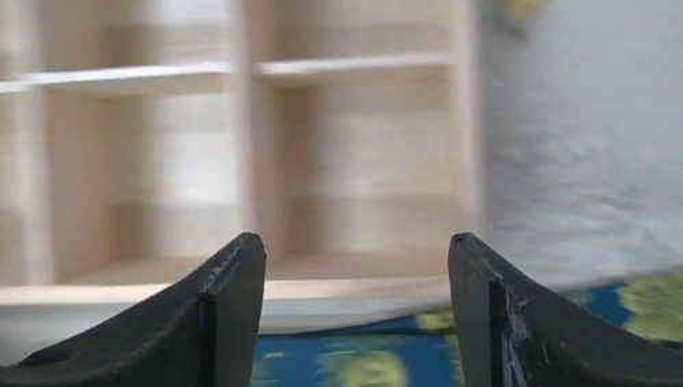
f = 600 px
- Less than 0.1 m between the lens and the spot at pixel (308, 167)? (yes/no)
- no
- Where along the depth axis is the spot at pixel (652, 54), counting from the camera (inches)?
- approx. 9.2 in
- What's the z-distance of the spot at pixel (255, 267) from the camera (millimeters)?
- approx. 135 mm
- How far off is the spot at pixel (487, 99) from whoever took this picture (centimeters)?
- approx. 24.2 cm
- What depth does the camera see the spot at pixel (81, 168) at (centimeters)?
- approx. 25.1 cm
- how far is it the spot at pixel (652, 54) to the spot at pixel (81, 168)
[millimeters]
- approx. 238 mm
